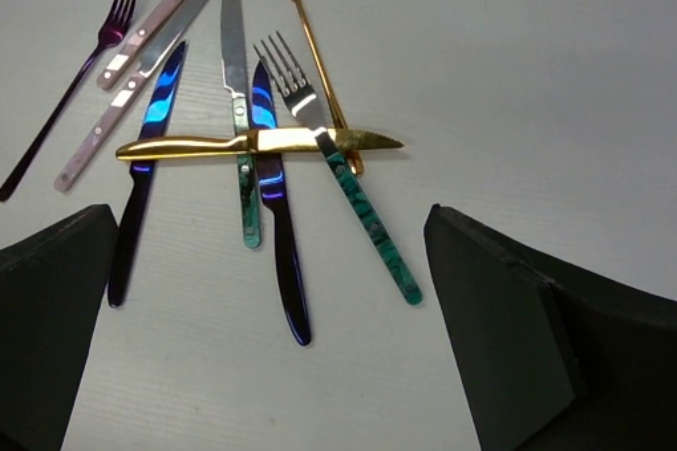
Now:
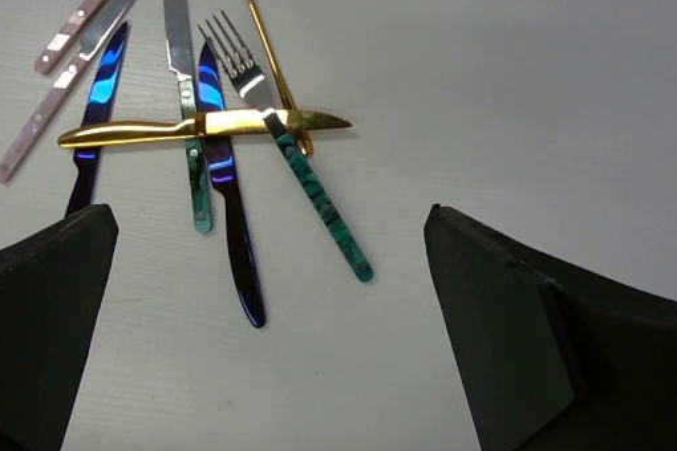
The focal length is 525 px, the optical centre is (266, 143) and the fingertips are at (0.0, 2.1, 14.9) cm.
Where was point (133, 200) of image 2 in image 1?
[185, 214]
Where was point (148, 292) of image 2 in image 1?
[196, 304]
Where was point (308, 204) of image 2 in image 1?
[357, 223]
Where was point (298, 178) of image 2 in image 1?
[347, 197]
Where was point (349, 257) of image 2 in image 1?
[398, 279]
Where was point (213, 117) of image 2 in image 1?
[265, 134]
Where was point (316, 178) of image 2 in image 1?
[365, 197]
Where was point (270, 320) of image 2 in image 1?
[315, 338]
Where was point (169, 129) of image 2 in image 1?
[221, 145]
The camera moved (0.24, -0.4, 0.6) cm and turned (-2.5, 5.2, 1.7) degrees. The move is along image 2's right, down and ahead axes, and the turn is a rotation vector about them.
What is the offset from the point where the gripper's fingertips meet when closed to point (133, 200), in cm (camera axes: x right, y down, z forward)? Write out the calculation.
Match in image 1: (185, 214)
Lens distortion: small
With the camera's turn undone = (185, 214) rotated by (2.5, -5.2, -1.7) degrees = (138, 195)
Shift in x = 138 − 133 = 5 px, too small to triangulate
Depth ≈ 38.5 cm
Right of the camera = (x − centre x) × depth / focal length = (133 − 266) × 38.5 / 525 = -9.8 cm
Down from the camera = (y − centre y) × depth / focal length = (200 − 143) × 38.5 / 525 = 4.2 cm
From the fingertips = (right, down, depth) − fingertips = (-9.8, 4.2, 38.5) − (0.0, 2.1, 14.9) = (-9.8, 2.1, 23.6) cm
Between the fingers? no
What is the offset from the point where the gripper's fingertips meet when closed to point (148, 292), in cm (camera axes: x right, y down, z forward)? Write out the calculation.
Match in image 1: (196, 304)
Lens distortion: small
With the camera's turn undone = (196, 304) rotated by (2.5, -5.2, -1.7) degrees = (152, 284)
Shift in y = 284 − 292 = -8 px, too small to triangulate
Depth ≈ 37.2 cm
Right of the camera = (x − centre x) × depth / focal length = (148 − 266) × 37.2 / 525 = -8.4 cm
Down from the camera = (y − centre y) × depth / focal length = (292 − 143) × 37.2 / 525 = 10.6 cm
From the fingertips = (right, down, depth) − fingertips = (-8.4, 10.6, 37.2) − (0.0, 2.1, 14.9) = (-8.4, 8.5, 22.3) cm
Between the fingers? no
